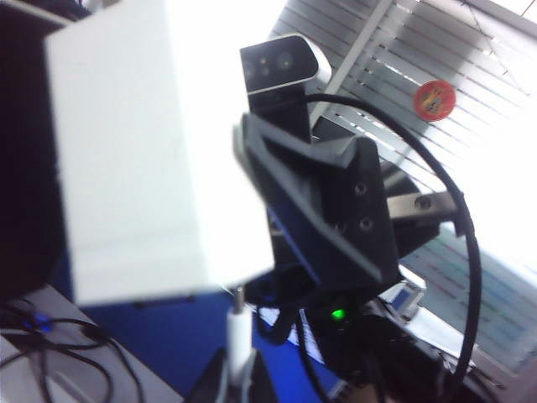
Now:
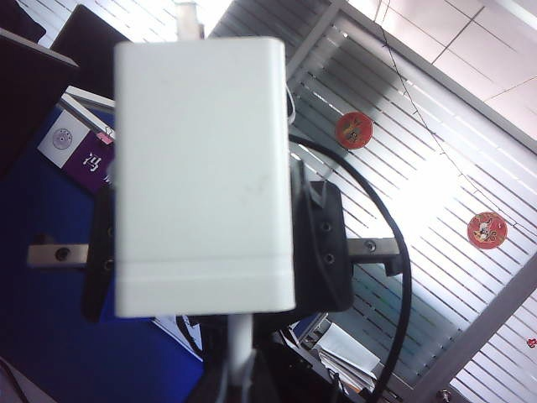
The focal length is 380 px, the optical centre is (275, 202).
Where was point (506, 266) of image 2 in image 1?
out of view
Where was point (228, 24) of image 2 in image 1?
[292, 7]
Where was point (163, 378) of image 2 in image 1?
hidden
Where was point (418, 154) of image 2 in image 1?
[511, 119]
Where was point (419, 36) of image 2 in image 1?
out of view
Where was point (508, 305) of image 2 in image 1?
out of view
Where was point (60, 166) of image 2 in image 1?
hidden
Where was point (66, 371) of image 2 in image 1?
[168, 350]
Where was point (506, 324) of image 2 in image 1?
out of view
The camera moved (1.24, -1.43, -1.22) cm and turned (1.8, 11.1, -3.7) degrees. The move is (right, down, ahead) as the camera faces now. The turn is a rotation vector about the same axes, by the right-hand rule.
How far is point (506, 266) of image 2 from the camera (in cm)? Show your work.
In image 1: out of view, so can't triangulate
Depth ≈ 175.9 cm
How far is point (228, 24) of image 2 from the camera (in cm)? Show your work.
In image 1: (292, 7)
Lens distortion: small
With the camera's turn undone = (292, 7) rotated by (-1.8, -11.1, 3.7) degrees = (230, 20)
Parallax in y = 20 − 24 = -4 px, too small to triangulate
Depth ≈ 191.0 cm
